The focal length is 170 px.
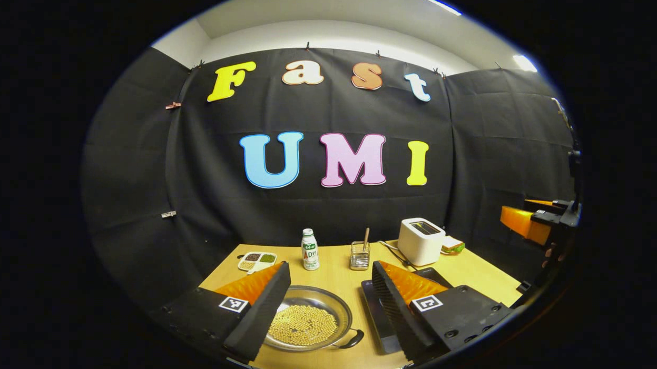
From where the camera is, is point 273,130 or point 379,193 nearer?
point 273,130

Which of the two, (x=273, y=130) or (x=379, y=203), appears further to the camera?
(x=379, y=203)

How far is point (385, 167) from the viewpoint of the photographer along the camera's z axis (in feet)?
2.919

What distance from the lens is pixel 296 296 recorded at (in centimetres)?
41.9

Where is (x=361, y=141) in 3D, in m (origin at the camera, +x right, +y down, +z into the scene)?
(0.178, -0.261, 0.869)

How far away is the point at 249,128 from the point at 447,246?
1.176m

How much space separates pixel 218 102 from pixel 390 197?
118.4 centimetres

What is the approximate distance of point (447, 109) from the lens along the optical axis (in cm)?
84.6

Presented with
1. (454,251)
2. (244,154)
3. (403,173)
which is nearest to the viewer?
(454,251)

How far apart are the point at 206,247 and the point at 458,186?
1.602 metres

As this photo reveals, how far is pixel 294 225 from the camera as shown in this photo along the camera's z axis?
2.881ft

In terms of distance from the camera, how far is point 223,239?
31.25 inches

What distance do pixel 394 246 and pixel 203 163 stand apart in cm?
114.8

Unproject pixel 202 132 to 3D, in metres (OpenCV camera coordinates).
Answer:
(-0.726, -0.341, 0.725)

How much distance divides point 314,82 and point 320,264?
1051mm

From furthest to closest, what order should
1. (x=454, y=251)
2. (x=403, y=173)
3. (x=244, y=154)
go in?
1. (x=403, y=173)
2. (x=244, y=154)
3. (x=454, y=251)

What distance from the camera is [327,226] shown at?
2.969ft

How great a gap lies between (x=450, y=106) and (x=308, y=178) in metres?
1.127

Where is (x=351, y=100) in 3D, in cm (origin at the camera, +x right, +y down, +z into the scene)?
(12.4, -53.2, 82.4)

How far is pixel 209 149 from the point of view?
747 mm

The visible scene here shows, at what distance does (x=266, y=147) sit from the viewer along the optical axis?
2.646ft

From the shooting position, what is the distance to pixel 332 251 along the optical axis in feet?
2.536

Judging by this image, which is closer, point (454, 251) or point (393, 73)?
point (454, 251)
